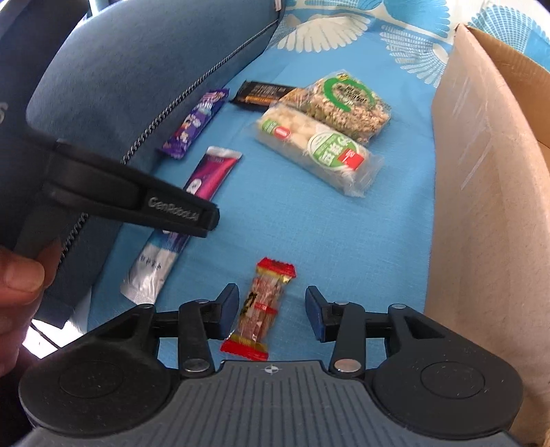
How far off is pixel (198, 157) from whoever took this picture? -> approx. 0.249 m
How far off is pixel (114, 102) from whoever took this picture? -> approx. 0.174 m
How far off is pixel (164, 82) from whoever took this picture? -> approx. 0.219 m
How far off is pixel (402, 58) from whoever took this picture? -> approx. 0.309 m
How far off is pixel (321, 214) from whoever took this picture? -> approx. 0.202 m
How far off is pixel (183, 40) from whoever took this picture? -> approx. 0.211 m
